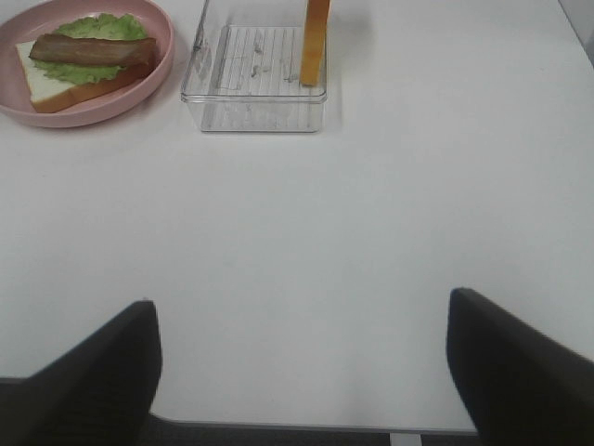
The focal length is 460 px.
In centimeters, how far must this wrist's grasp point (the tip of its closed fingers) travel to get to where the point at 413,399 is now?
22.3

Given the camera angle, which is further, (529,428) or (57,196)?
(57,196)

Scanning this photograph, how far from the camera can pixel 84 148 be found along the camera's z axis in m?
0.44

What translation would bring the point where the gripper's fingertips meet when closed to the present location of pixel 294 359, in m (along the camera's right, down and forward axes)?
(-0.002, 0.075, 0.204)

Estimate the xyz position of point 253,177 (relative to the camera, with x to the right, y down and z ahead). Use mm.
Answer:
(-39, -26, 416)

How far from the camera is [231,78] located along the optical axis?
495mm

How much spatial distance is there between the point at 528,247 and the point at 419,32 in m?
0.28

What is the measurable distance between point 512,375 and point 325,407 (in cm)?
23.9

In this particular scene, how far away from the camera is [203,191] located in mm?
409

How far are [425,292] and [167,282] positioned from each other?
19.7cm

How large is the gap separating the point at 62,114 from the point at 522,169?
418 millimetres

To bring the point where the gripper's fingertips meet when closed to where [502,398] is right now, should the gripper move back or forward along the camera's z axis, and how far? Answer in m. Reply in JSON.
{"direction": "back", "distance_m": 0.026}

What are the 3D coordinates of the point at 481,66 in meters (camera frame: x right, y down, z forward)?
(0.193, -0.148, 0.492)

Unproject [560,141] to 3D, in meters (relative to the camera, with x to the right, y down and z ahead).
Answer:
(0.241, -0.060, 0.430)

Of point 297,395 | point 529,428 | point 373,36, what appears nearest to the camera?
point 529,428

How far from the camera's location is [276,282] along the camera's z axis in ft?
1.17

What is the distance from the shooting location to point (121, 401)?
9.6cm

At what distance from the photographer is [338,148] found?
1.423 ft

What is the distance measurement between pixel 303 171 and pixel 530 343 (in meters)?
0.34

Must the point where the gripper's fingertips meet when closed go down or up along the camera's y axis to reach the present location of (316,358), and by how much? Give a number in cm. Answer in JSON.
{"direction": "down", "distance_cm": 7.4}

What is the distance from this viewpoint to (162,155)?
1.423 feet

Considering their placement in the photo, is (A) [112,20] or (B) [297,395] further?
(A) [112,20]

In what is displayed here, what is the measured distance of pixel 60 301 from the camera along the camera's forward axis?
353 mm

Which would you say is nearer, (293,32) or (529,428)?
(529,428)

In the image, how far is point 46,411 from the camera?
0.07m

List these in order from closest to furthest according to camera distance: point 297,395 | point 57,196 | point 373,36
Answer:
point 297,395, point 57,196, point 373,36

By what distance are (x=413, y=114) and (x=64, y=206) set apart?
33.1cm
